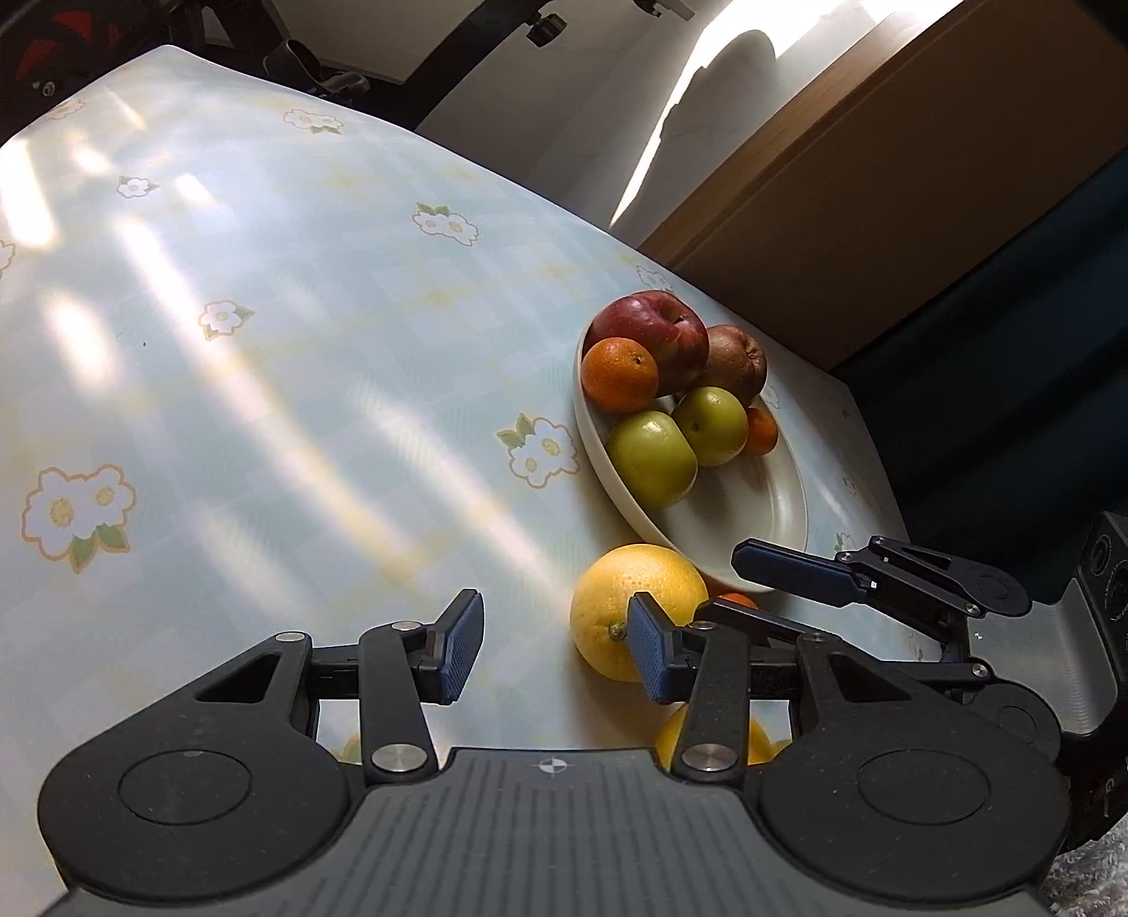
> Out of the green apple at (652, 456) and the beige plate at (746, 498), which is closer in? Reply in plain English.
Weighing the green apple at (652, 456) against the beige plate at (746, 498) for camera distance, the nearer is the green apple.
> How far off is the green apple at (652, 456) from the brown apple at (738, 364)? Round it. Reply in plain English.
The real-world distance between the brown apple at (738, 364) and the green apple at (652, 456) is approximately 11cm.
> Okay, the red apple at (656, 319) versus the brown apple at (738, 364): which one's closer to the camera? Reply in plain English.
Of the red apple at (656, 319) and the brown apple at (738, 364), the one in front from the camera's view is the red apple.
> Tell me how wide the green apple at (652, 456) is. Round it. Reply in plain English.
The green apple at (652, 456) is roughly 4cm across.
